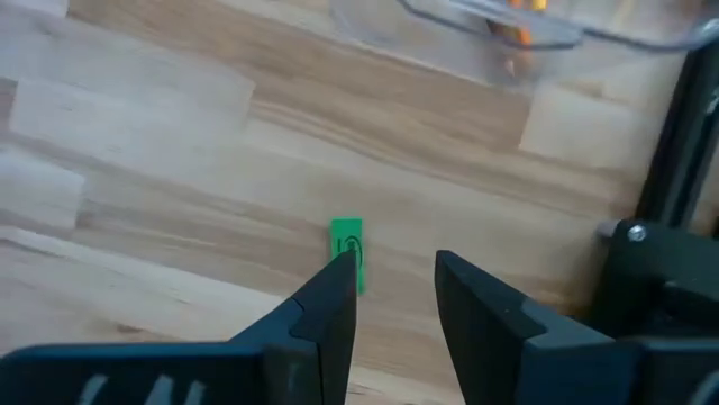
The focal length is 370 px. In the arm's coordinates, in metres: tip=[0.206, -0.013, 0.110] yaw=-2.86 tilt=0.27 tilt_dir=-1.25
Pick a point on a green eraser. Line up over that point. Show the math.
Green eraser: at (345, 226)
Going straight down, the gripper lands at: (385, 215)
Gap right in the picture ~ -0.026 m
Gap up in the picture ~ -0.006 m
Picture right, in the arm's axes = (cos(yaw), sin(yaw)) = (cos(-2.86), sin(-2.86)) = (-0.961, -0.278)
Picture up, in the arm's axes = (-sin(yaw), cos(yaw)) = (0.278, -0.961)
Move = gap right * picture right + gap up * picture up = -0.026 * (-0.961, -0.278) + (-0.006) * (0.278, -0.961) = (0.023, 0.013) m
New position = tip + move = (0.206, -0.013) + (0.023, 0.013) = (0.229, 0.000) m
Distance to move = sqrt(0.023**2 + 0.013**2) = 0.026 m
Lined up before the move (within 0.02 m)? 0.026 >= 0.02, so no
